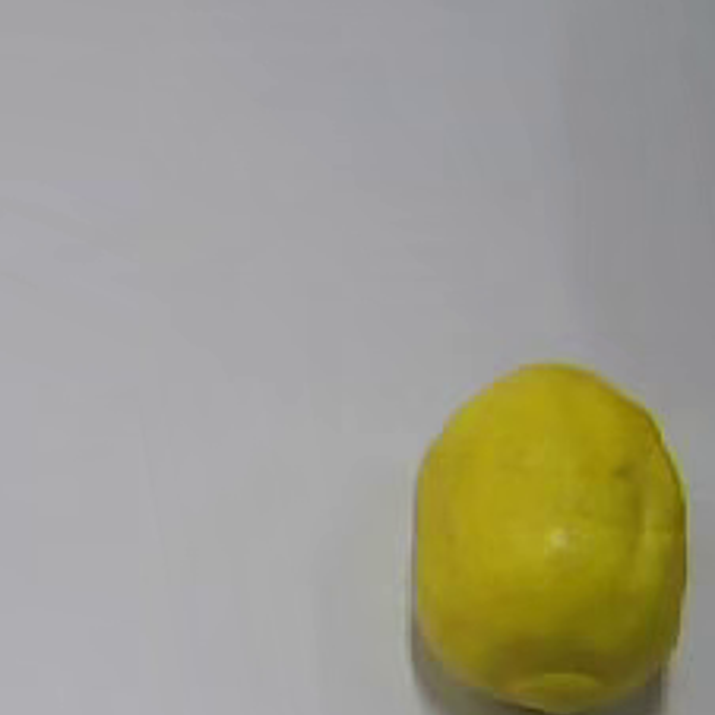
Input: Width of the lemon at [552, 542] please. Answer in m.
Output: 0.061
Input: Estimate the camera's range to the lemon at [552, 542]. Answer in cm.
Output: 33.8
